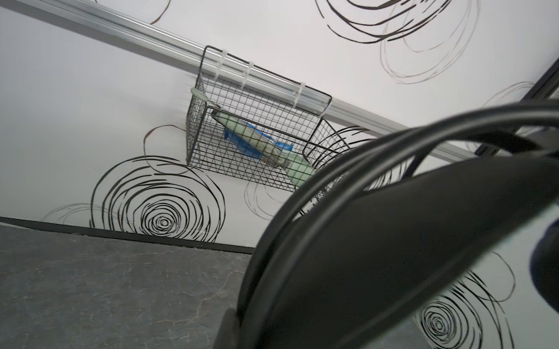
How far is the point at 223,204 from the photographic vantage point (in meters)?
0.65

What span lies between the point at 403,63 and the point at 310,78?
202mm

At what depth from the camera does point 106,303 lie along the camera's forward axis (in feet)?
1.42

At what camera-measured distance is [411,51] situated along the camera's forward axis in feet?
1.84

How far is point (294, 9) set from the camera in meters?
0.45

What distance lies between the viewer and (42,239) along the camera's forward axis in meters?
0.46

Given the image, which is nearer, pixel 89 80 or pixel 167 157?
pixel 89 80

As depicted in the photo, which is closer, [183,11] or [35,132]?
[183,11]

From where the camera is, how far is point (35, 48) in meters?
0.37

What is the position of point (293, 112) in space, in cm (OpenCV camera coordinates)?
(2.4, -11.6, 52.4)

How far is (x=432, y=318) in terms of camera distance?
82.1cm

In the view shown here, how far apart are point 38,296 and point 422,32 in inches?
33.08

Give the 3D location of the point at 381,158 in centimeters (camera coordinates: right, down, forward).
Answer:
(2.7, -0.4, 7.3)

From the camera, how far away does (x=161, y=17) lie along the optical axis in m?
0.39

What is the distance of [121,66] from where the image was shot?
1.368 feet

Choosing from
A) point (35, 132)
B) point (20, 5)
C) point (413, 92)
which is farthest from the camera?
point (413, 92)

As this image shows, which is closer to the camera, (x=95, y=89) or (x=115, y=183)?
(x=95, y=89)

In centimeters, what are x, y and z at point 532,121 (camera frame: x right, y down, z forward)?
(6.8, -1.4, 8.0)

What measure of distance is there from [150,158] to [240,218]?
0.27 m

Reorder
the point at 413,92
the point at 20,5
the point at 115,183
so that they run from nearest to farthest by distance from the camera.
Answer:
the point at 20,5 < the point at 115,183 < the point at 413,92

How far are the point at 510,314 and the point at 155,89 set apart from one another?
3.039ft

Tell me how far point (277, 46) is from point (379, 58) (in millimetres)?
216

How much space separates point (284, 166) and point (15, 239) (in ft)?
1.76
